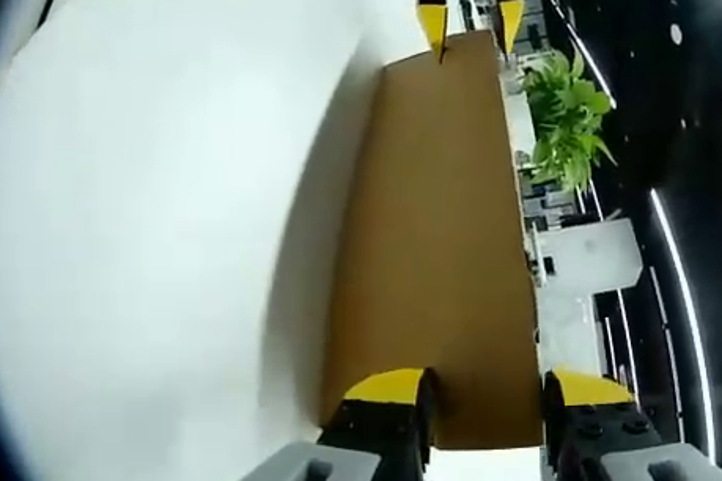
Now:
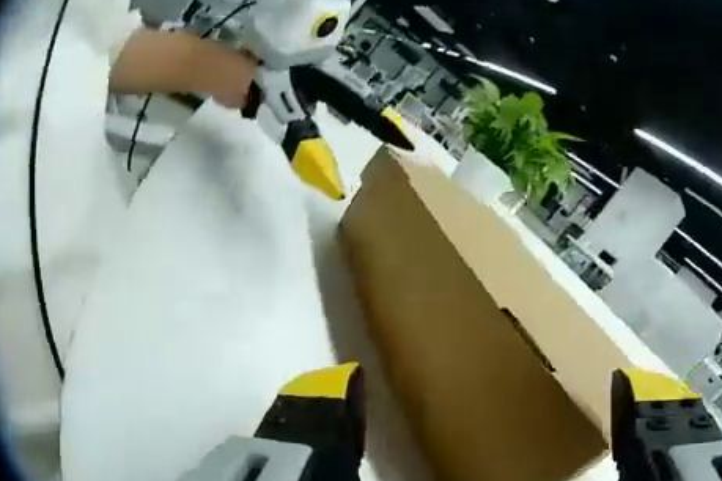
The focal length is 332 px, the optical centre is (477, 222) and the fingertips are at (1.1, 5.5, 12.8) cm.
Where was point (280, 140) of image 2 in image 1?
out of view
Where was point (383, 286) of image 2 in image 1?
[389, 152]
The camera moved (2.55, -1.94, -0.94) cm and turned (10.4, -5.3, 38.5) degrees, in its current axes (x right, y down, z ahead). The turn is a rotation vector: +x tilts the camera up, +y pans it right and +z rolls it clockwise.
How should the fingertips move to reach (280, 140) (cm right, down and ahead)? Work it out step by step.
In image 1: out of view, so can't triangulate
Depth ~ 20.3 cm
Right of the camera ~ -14.1 cm
Down from the camera ~ -5.9 cm
From the fingertips = (right, down, depth) - fingertips = (-14.1, -5.9, 20.3) - (1.1, 5.5, 12.8) = (-15.2, -11.4, 7.5) cm
Is that point where the fingertips would close? no
